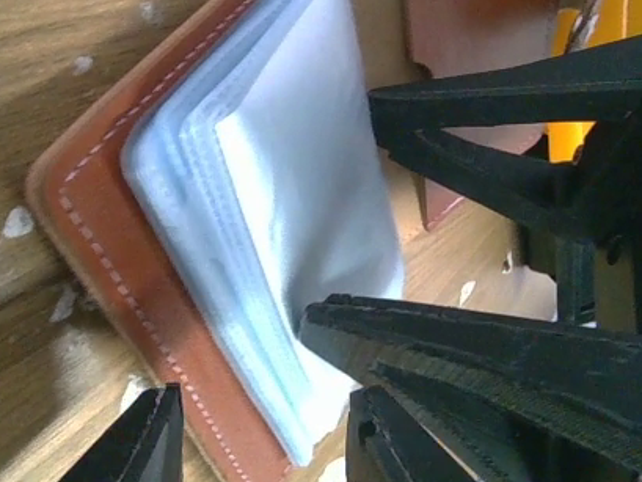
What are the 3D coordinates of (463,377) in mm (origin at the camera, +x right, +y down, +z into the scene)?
(24, 23, 110)

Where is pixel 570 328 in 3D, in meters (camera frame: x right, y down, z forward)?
(0.041, 0.014, 0.108)

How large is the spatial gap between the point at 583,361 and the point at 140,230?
0.072 meters

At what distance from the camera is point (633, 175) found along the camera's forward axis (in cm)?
15.0

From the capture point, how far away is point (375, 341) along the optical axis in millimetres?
114

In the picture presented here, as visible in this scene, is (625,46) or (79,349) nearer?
(79,349)

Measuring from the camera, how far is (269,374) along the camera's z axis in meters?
0.125

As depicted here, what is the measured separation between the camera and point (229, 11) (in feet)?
0.336

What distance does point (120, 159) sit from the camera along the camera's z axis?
8.6cm

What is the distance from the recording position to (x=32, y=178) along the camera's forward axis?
0.081 meters

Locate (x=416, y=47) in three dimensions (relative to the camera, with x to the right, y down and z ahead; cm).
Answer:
(2.3, -4.7, 15.1)

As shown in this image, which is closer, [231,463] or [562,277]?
[231,463]

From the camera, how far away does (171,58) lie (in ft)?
0.305

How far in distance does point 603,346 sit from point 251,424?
0.069 metres

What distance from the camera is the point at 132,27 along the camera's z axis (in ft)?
0.301

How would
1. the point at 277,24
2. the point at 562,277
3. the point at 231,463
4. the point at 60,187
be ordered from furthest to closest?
the point at 562,277
the point at 231,463
the point at 277,24
the point at 60,187

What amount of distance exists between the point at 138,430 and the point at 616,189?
0.127 metres

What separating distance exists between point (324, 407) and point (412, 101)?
0.242ft

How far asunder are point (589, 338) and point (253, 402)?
0.064 meters

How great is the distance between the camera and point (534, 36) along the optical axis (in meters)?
0.177

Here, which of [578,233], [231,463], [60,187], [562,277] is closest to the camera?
[60,187]

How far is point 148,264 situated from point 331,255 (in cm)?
5.0

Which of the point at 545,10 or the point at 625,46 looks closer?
the point at 625,46
